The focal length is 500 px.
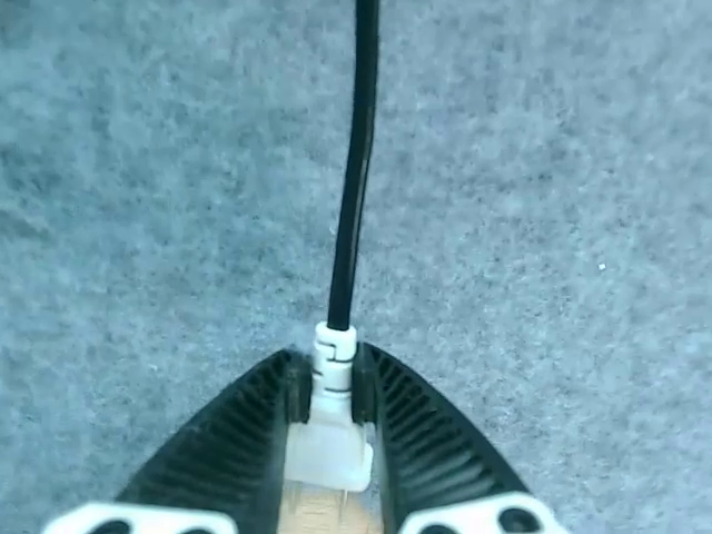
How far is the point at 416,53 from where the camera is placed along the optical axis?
0.457 ft

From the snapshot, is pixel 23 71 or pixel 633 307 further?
pixel 633 307

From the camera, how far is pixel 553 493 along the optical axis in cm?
16.8

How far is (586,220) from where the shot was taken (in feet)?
0.50

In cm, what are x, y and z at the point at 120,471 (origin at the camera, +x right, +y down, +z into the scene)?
(-7.7, 6.3, 15.7)

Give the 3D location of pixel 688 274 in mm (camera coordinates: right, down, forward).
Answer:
(100, 2, 157)

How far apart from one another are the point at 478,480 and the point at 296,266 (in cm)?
8.3

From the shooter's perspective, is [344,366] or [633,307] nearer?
[344,366]

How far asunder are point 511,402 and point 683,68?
112 mm

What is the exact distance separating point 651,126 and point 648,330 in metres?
0.06

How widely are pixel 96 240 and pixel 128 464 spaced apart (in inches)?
2.76

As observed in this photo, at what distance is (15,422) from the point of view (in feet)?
0.50

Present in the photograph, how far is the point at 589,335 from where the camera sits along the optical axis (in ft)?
0.52

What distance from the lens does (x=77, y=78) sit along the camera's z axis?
0.14 metres

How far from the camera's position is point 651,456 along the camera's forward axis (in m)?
0.17

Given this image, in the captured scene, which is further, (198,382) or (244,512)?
(198,382)

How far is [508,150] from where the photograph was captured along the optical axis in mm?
146

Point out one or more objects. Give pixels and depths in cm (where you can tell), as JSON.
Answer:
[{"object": "black cord", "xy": [355, 167]}, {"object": "white two-prong plug", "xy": [330, 447], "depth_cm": 12.6}]
